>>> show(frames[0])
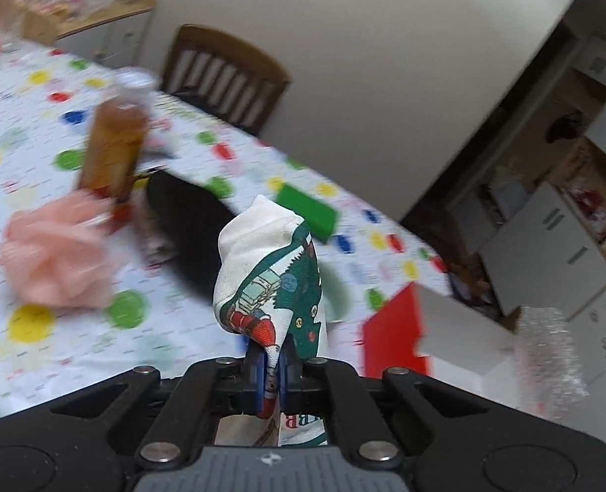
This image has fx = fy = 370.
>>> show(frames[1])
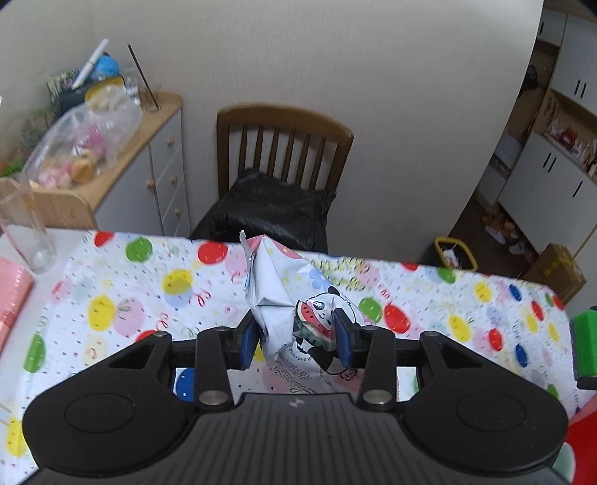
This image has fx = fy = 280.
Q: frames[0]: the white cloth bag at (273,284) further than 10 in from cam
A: No.
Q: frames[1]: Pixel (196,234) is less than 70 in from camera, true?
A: Yes.
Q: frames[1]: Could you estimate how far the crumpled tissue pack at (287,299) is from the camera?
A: About 4.9 in.
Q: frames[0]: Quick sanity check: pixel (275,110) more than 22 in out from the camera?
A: Yes.
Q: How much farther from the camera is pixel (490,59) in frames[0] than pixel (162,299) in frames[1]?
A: 30.9 in.
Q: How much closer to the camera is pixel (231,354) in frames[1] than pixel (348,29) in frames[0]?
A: 38.6 in.
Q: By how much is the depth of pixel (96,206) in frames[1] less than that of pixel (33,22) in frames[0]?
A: 6.3 in.
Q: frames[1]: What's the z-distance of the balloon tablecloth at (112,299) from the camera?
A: About 11.3 in.
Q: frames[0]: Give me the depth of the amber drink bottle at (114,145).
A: About 11.7 in.
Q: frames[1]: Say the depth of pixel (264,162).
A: About 36.8 in.
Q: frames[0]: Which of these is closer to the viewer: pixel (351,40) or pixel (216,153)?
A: Pixel (216,153).
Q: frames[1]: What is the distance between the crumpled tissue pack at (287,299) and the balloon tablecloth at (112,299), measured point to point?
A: About 11.0 in.
